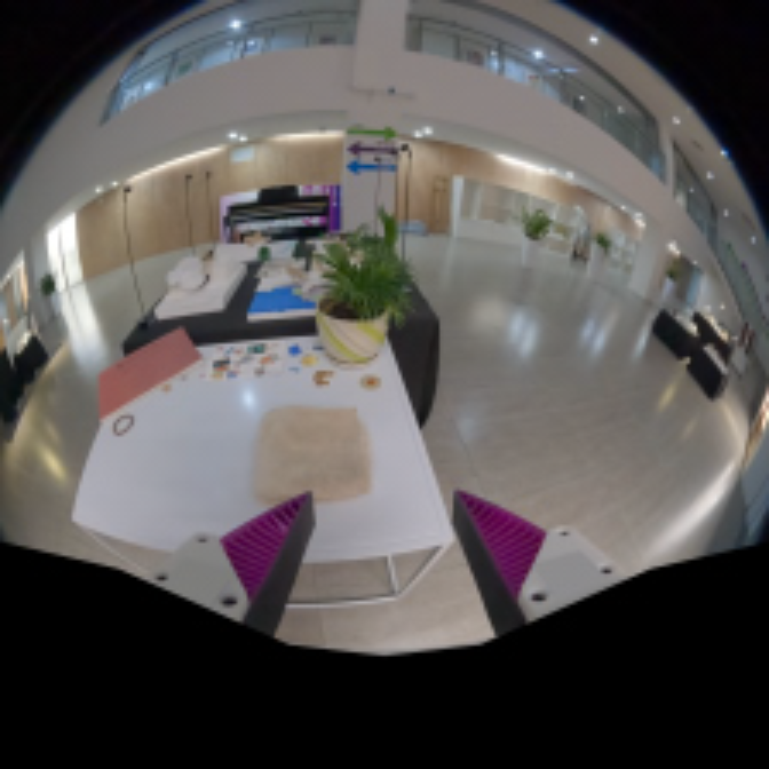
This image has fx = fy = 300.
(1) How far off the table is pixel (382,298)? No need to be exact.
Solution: 19 cm
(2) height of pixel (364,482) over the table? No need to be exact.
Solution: 2 cm
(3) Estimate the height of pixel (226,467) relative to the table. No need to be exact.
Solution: 0 cm
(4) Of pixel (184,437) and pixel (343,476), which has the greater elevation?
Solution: pixel (343,476)
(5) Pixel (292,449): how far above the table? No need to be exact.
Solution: 3 cm
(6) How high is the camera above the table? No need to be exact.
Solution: 47 cm
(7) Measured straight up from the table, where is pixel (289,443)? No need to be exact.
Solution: 3 cm
